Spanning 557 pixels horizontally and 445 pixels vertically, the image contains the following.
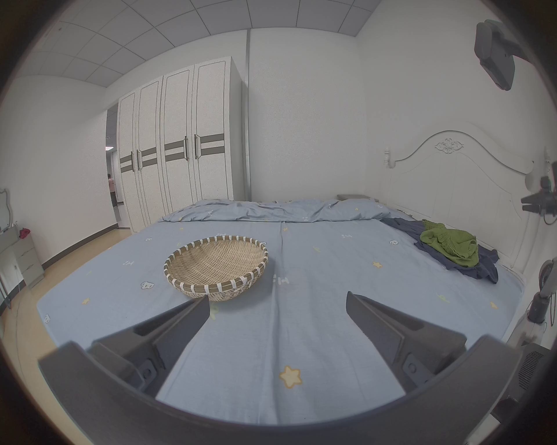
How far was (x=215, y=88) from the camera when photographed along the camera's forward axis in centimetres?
105.7

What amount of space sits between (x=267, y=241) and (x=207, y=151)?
3.798ft

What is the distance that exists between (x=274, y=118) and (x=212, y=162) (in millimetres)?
964

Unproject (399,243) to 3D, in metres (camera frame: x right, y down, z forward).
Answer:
(0.550, 0.094, 0.566)

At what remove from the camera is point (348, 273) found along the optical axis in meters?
0.413

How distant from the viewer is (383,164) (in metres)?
1.336

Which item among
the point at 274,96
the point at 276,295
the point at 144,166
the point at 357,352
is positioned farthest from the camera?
the point at 274,96

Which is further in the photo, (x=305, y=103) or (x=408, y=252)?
(x=305, y=103)

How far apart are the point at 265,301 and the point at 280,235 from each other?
0.389m

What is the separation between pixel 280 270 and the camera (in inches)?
17.38

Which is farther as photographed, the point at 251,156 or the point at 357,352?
the point at 251,156

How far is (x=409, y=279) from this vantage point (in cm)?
35.2

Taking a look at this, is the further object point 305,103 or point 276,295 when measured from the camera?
point 305,103

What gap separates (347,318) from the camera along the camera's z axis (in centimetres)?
27.0

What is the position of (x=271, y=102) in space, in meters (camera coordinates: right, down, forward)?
(-0.085, -1.472, 1.544)

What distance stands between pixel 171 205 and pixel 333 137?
2068 mm

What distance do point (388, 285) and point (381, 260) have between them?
0.455ft

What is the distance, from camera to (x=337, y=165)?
5.875 ft

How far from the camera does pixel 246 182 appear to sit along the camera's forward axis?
1845mm

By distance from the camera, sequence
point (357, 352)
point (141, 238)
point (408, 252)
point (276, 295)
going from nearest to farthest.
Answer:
point (357, 352) < point (276, 295) < point (408, 252) < point (141, 238)

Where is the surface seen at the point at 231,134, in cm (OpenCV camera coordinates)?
(-44.4, -83.3, 126.9)

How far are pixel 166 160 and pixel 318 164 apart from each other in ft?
5.738

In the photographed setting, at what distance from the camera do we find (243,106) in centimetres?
152.9
